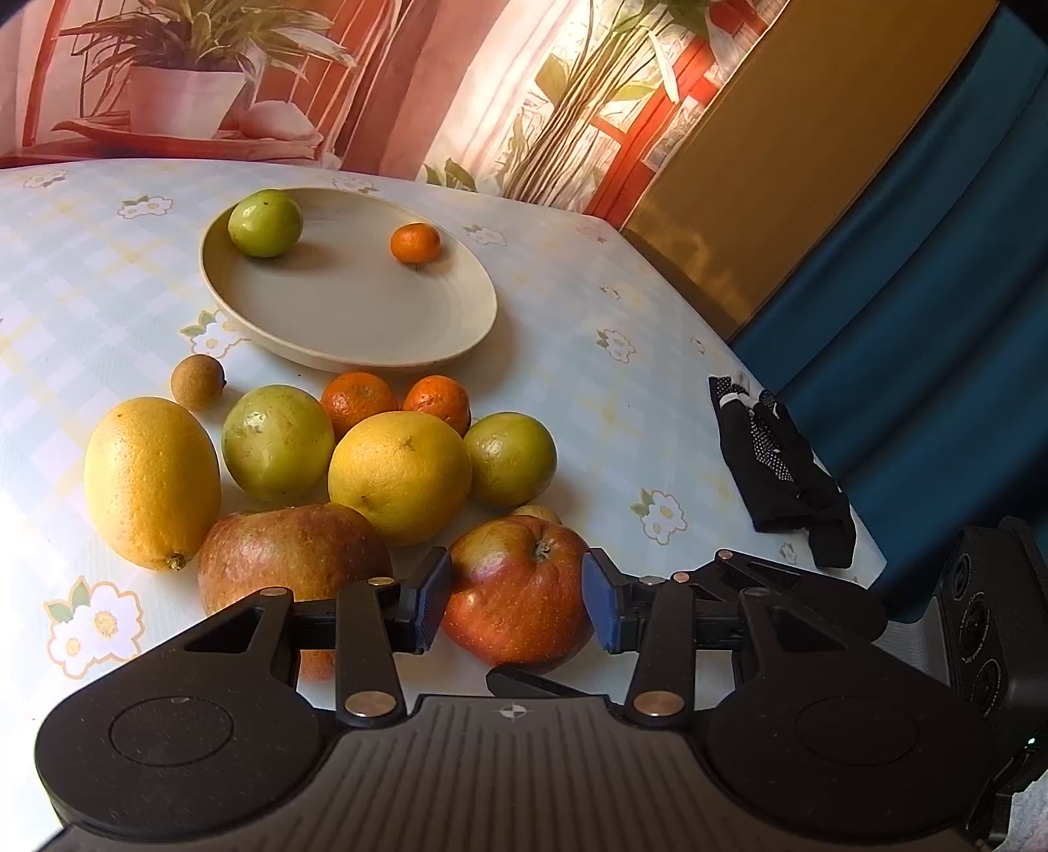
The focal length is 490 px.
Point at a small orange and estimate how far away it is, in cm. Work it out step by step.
Location: (442, 398)
Edges: (412, 387), (470, 413)
Span in pixels = √((470 − 412)² + (413 − 387)²) = 64 px
Actual span ≈ 3.0 cm
Distance = focal length × actual span ÷ span in pixels = 490 × 3.0 ÷ 64 = 23.0 cm
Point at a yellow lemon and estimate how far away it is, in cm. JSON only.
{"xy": [150, 463], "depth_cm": 12.1}
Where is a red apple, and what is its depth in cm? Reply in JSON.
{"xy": [515, 607], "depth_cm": 15.9}
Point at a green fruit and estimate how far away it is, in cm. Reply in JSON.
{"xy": [267, 220], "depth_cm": 24.6}
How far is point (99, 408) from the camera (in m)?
0.17
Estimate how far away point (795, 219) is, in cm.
69.4
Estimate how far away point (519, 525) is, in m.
0.17
